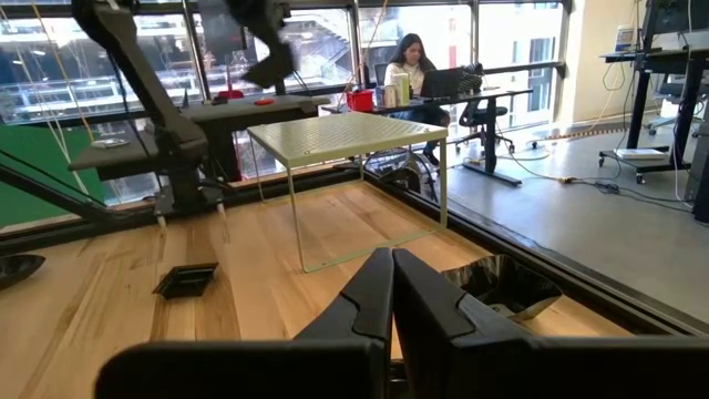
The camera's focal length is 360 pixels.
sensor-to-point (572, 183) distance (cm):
304
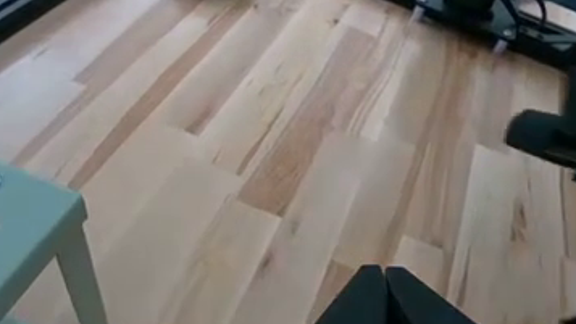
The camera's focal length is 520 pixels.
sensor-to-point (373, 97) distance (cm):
51
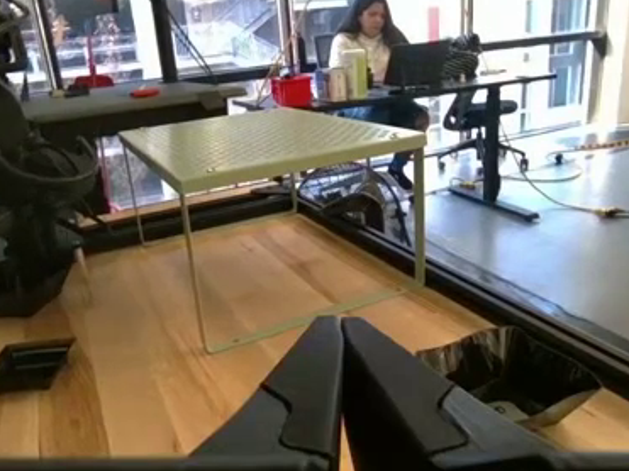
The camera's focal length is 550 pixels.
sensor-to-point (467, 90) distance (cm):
283
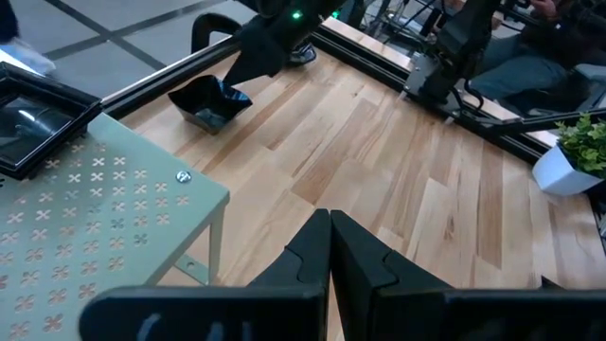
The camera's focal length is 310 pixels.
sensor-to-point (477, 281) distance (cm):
40
